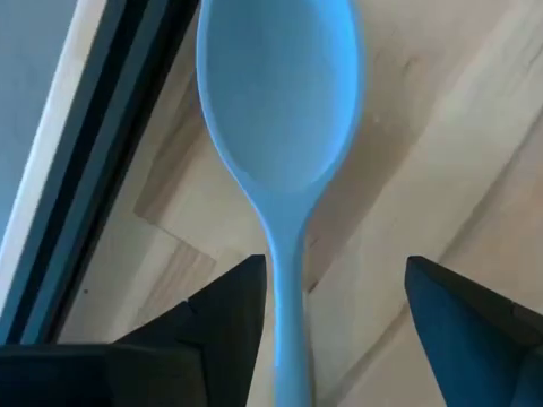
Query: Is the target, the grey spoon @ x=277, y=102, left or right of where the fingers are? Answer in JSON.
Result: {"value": "left"}
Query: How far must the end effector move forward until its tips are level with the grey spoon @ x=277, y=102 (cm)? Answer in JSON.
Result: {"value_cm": 3.6}
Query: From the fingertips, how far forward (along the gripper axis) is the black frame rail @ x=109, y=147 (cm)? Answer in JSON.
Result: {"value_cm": 4.4}
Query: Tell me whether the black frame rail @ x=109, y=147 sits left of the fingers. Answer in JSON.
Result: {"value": true}
